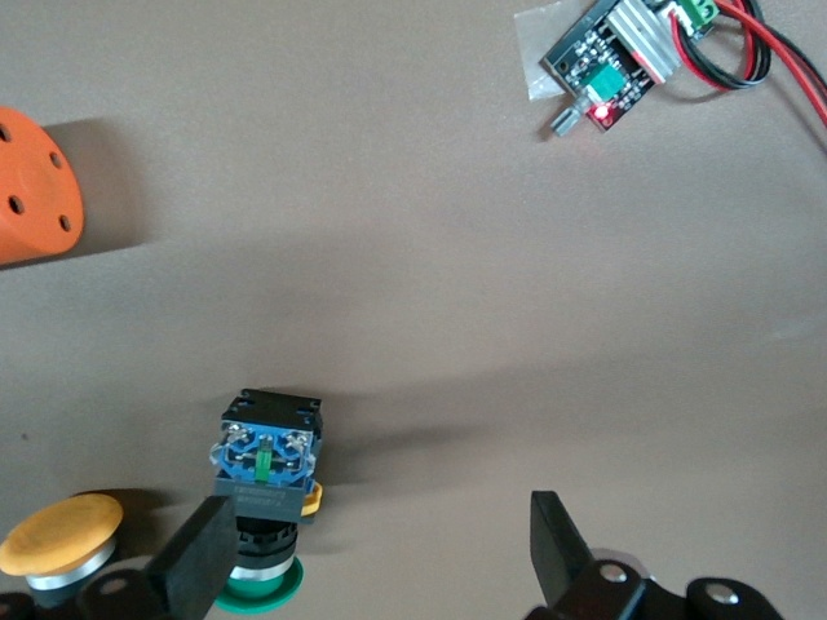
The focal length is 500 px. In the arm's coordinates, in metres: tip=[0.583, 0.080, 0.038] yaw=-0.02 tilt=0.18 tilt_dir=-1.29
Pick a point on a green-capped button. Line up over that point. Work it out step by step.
Green-capped button: at (266, 499)
Going straight down, the gripper lands at: (387, 434)
Offset right in the picture ≈ -0.045 m
Offset up in the picture ≈ -0.008 m
Picture right, in the arm's axes = (cos(yaw), sin(yaw)) = (cos(-0.02), sin(-0.02)) = (1.000, -0.020)
Picture up, in the arm's axes = (-sin(yaw), cos(yaw)) = (0.020, 1.000)
Move = offset right * picture right + offset up * picture up = -0.045 * (1.000, -0.020) + (-0.008) * (0.020, 1.000) = (-0.045, -0.007) m
Target = tip + move = (0.583, 0.080) + (-0.045, -0.007) = (0.538, 0.073) m
Distance to move = sqrt((-0.045)^2 + (-0.007)^2) = 0.046 m
Lined up before the move (within 0.02 m)? 0.046 >= 0.02, so no
